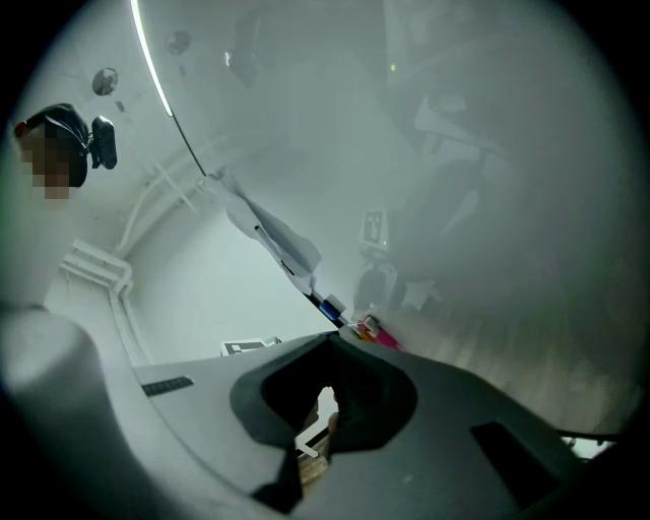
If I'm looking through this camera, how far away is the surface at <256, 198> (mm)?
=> 150
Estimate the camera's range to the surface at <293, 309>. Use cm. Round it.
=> 148
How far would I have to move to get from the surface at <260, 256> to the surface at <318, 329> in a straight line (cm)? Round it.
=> 99
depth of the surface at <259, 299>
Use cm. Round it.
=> 146
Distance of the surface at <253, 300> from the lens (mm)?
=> 1449
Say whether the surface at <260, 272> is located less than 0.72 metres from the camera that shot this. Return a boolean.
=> false
